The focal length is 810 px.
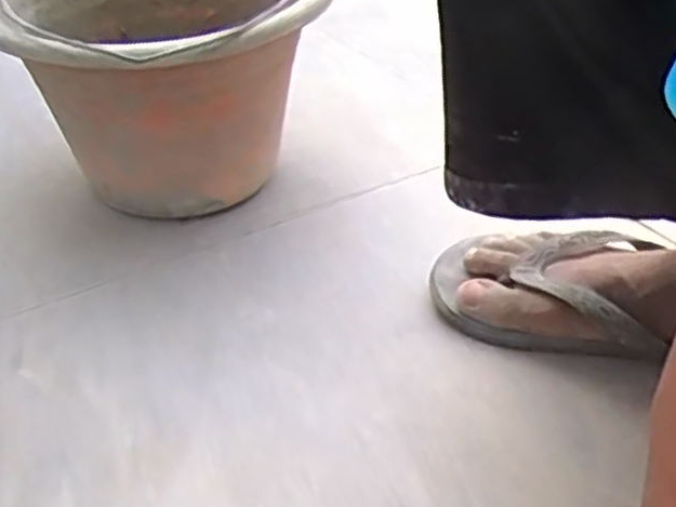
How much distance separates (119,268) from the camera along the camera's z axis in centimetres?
58.6

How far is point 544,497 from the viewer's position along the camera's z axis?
1.426ft

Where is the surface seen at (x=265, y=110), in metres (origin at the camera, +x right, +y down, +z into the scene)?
(-0.053, -0.105, 0.592)

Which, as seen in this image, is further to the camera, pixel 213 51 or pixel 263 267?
pixel 263 267

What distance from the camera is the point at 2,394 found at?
486 millimetres

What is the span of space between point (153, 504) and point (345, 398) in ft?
0.410

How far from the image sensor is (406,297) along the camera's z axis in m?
0.550

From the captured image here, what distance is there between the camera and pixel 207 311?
53.9cm

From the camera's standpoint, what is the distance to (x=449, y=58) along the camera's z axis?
1.346 ft

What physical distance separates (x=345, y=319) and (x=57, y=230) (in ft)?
0.826

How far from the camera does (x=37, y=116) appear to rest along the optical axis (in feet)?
2.549

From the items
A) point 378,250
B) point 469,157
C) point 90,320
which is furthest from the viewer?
point 378,250

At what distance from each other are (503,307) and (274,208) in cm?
21.1

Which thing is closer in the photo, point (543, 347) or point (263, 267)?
point (543, 347)

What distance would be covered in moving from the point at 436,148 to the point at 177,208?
0.245 meters

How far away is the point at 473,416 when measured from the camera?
1.555 feet

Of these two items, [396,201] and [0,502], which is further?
[396,201]

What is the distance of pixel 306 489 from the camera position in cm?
43.8

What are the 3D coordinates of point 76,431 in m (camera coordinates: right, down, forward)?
(-0.150, 0.102, 0.468)

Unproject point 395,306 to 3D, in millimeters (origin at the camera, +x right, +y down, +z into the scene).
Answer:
(39, 36, 545)

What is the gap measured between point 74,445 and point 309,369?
143 mm

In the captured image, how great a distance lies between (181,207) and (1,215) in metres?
0.159

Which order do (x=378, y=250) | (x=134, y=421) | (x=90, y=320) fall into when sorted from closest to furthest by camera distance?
1. (x=134, y=421)
2. (x=90, y=320)
3. (x=378, y=250)
